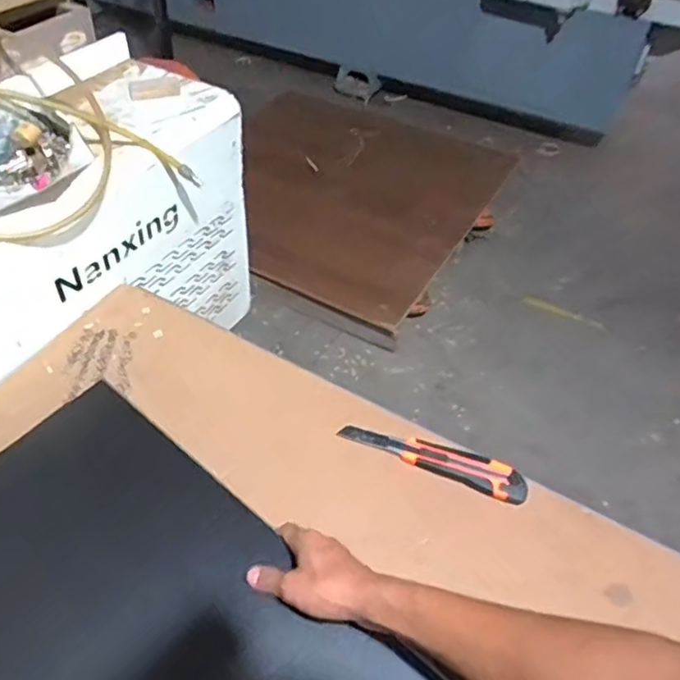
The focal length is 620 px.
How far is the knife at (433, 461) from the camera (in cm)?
72.1
